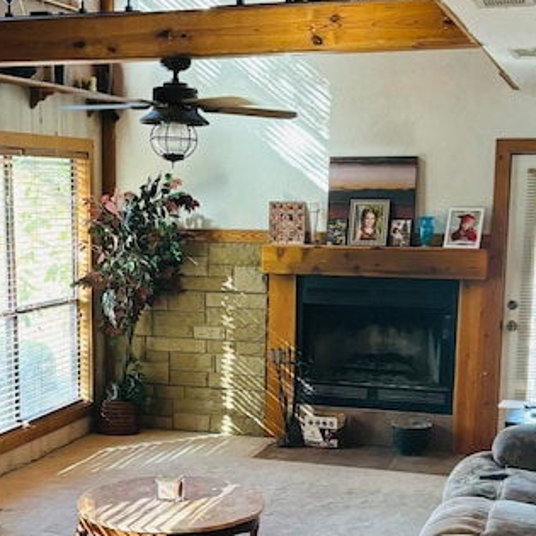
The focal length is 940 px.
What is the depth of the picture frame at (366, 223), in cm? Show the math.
Opposite edges: (368, 199), (368, 247)
True size ≈ 32.9 cm
Size in pixels = 247 - 199 = 48 px
Depth = focal length * true size / size in pixels = 940 * 32.9 / 48 = 644.3 cm
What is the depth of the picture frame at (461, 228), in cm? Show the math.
Opposite edges: (463, 207), (463, 249)
True size ≈ 27.6 cm
Size in pixels = 249 - 207 = 42 px
Depth = focal length * true size / size in pixels = 940 * 27.6 / 42 = 617.7 cm
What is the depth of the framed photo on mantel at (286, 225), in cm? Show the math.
Opposite edges: (288, 201), (288, 244)
True size ≈ 30.3 cm
Size in pixels = 244 - 201 = 43 px
Depth = focal length * true size / size in pixels = 940 * 30.3 / 43 = 662.4 cm
